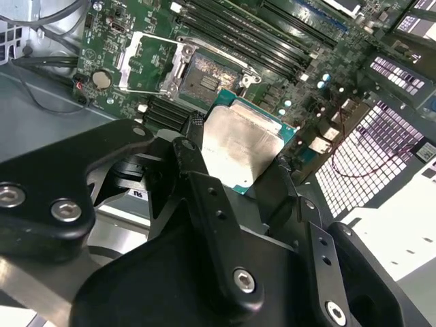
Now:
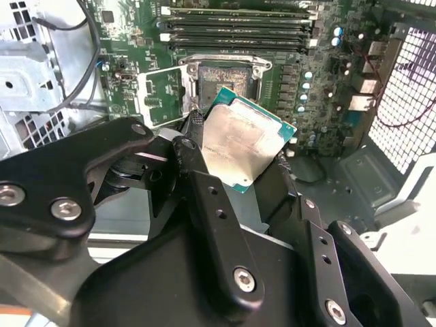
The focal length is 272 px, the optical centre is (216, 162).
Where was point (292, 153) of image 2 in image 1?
hidden
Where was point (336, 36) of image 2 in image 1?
[323, 80]
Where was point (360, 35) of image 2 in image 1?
[341, 89]
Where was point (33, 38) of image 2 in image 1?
out of view
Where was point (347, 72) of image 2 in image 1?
[318, 114]
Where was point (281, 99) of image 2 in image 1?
hidden
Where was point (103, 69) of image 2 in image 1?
[95, 7]
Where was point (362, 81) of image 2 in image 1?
[327, 127]
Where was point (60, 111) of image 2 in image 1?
[21, 27]
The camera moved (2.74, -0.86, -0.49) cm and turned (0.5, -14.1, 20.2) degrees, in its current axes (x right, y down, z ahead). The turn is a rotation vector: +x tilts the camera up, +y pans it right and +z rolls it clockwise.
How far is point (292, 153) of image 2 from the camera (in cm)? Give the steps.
Same point in image 1: hidden, so can't triangulate
Depth ~ 34.3 cm
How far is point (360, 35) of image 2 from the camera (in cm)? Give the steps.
Same point in image 1: (341, 89)
Lens distortion: small
With the camera's turn undone = (341, 89) rotated by (-0.5, 14.1, -20.2) degrees = (392, 24)
Shift in x = 392 - 360 = 32 px
Pixels from centre = 392 - 216 = 176 px
Depth = (focal length * move right - pixels from centre * move ahead) / shift = (272 * 2.74 - 176 * (-0.49)) / 32 = (745.28 - (-86.24)) / 32 = 831.52 / 32 = 26.0 cm
